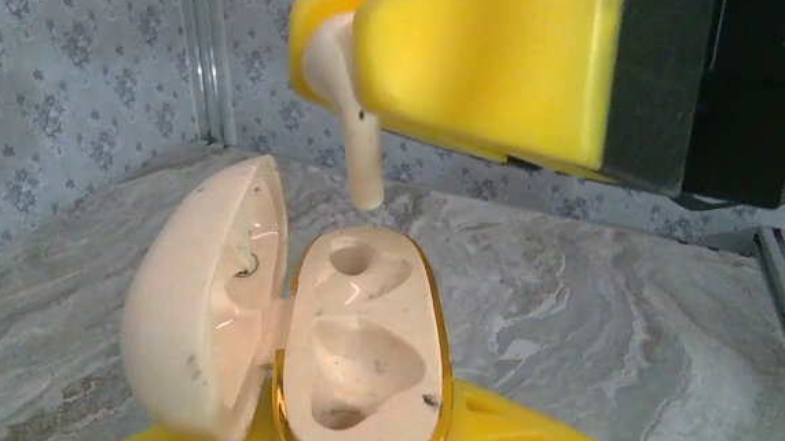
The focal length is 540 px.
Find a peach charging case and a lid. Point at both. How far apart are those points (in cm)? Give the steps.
Peach charging case: at (355, 349), depth ≈ 7.3 cm
Lid: at (202, 313), depth ≈ 5.5 cm
Difference across the image ≈ 1.8 cm
Depth difference = 7.3 - 5.5 = 1.8 cm
Straight-line distance = √(difference across the image² + depth difference²) = √(1.8² + 1.8²) = 2.5 cm
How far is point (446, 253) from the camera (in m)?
0.545
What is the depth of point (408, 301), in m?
0.079
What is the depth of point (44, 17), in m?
0.563
